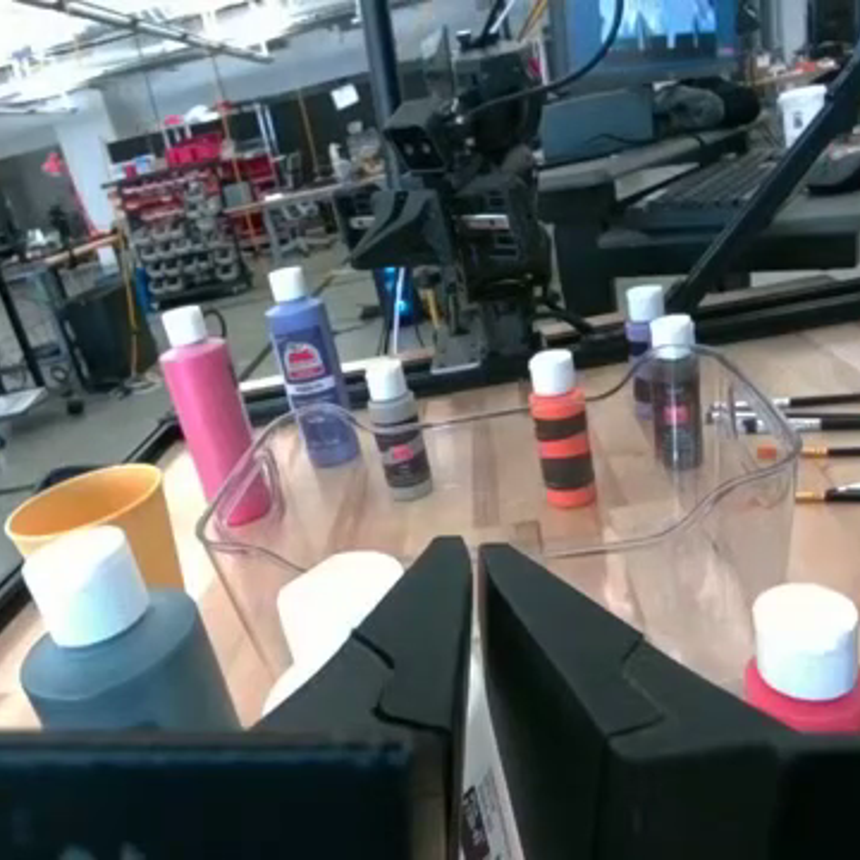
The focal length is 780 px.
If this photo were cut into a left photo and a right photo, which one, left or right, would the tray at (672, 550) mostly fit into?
right
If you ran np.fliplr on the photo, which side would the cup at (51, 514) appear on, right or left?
right
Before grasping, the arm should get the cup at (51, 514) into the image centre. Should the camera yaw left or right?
left
